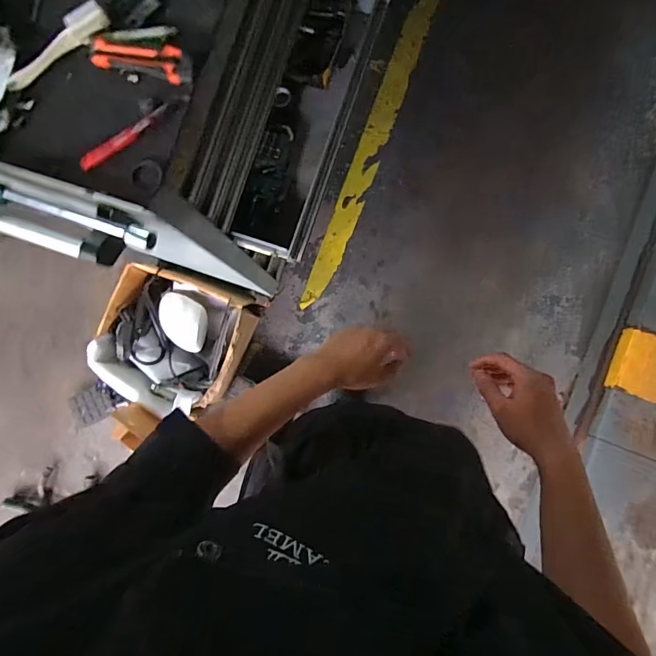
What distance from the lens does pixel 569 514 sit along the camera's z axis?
0.417m

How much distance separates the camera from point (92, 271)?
1.785 metres

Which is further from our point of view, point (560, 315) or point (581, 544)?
point (560, 315)

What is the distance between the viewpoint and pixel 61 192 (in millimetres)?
617

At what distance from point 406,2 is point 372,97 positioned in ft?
1.238

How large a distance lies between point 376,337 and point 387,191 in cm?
119.8

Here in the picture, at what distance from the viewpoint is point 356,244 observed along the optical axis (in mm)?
1594

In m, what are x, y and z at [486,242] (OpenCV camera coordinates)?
(0.619, -0.334, 1.622)

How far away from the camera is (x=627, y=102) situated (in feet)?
5.257

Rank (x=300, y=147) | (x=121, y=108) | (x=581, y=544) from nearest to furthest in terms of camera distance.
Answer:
(x=581, y=544), (x=121, y=108), (x=300, y=147)

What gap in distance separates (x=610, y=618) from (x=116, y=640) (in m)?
0.429

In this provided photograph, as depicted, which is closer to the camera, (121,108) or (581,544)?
(581,544)

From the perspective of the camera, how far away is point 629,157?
1580 millimetres

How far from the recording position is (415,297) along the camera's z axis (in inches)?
62.12

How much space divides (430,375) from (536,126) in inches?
42.46

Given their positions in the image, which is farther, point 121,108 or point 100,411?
point 100,411

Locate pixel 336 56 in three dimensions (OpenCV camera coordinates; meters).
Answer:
(0.019, -0.610, 0.942)

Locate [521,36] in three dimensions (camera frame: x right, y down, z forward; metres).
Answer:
(0.779, -1.173, 1.682)

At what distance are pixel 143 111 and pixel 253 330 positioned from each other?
42.25 inches

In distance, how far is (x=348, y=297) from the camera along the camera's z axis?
1585 mm

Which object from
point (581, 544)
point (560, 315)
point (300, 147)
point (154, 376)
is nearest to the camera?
point (581, 544)

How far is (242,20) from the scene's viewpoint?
645 millimetres

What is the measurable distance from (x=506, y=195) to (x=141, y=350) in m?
1.471
